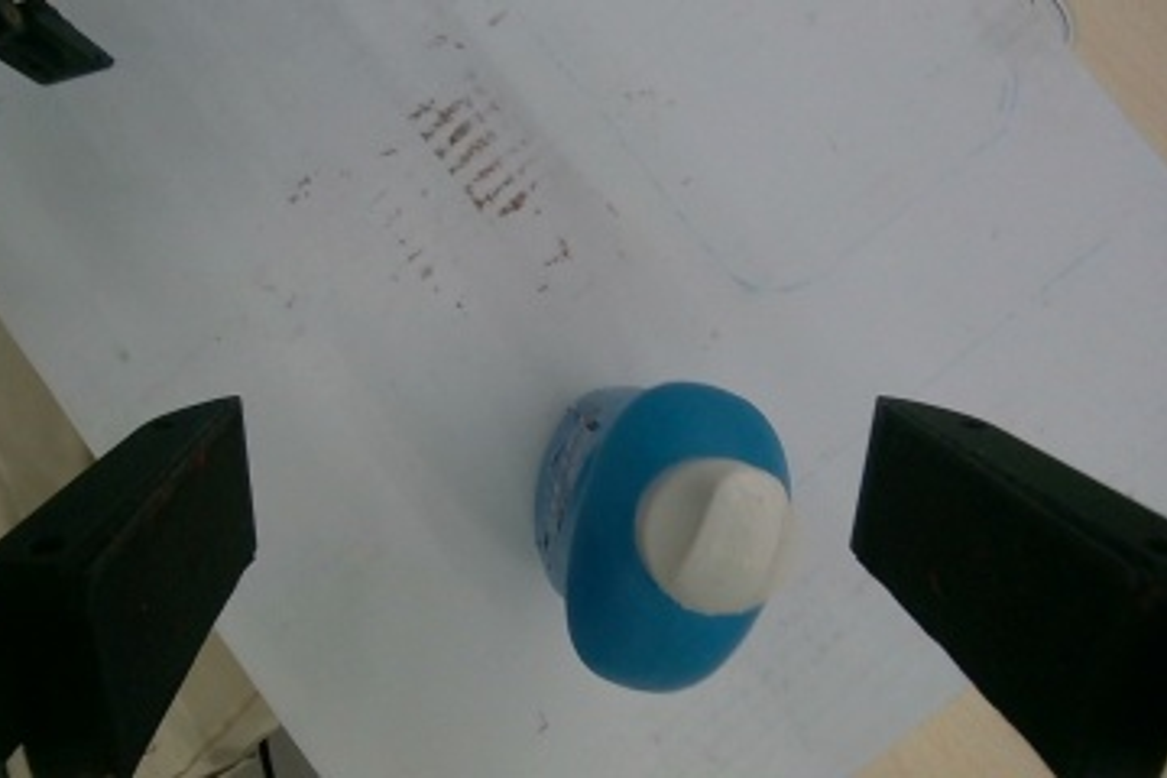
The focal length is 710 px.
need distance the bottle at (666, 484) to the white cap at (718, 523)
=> Around 1.4cm, point to point.
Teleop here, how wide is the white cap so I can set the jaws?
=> It's about 3.2cm across.
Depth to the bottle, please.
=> It's about 15.8cm away.
